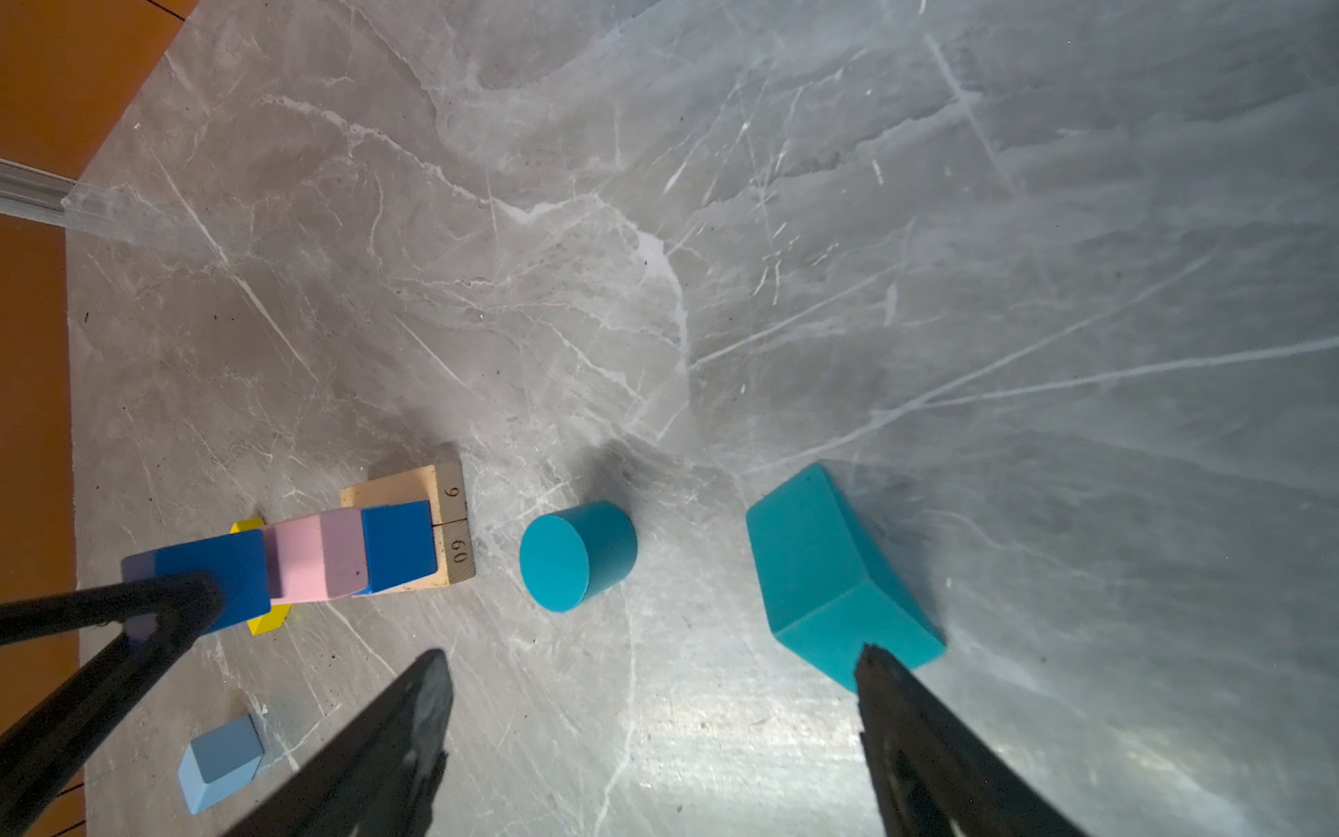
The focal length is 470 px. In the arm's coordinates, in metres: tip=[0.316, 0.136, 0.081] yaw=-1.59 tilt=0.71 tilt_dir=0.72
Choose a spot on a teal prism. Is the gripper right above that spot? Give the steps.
Teal prism: at (825, 566)
Where the gripper would land: (752, 577)
Error right in the image ≈ 0.026 m
Error up in the image ≈ 0.012 m
Image right, in the arm's axes = (cos(yaw), sin(yaw)) = (cos(-1.59), sin(-1.59)) = (-0.019, -1.000)
Image up, in the arm's axes = (-sin(yaw), cos(yaw)) = (1.000, -0.019)
Move = error right * image right + error up * image up = 0.026 * (-0.019, -1.000) + 0.012 * (1.000, -0.019) = (0.012, -0.026) m
New position = tip + move = (0.316, 0.136) + (0.012, -0.026) = (0.328, 0.110) m
Length of the move = sqrt(0.012^2 + (-0.026)^2) = 0.029 m
Lined up (within 0.02 m)? 0.029 >= 0.02, so no
